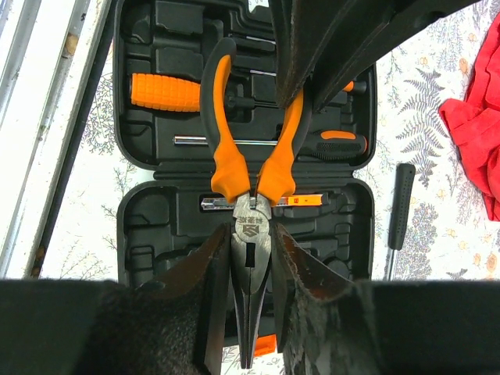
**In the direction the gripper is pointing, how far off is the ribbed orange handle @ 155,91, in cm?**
about 12.5 cm

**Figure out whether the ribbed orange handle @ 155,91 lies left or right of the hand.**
left

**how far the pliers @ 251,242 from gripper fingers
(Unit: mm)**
about 14 mm

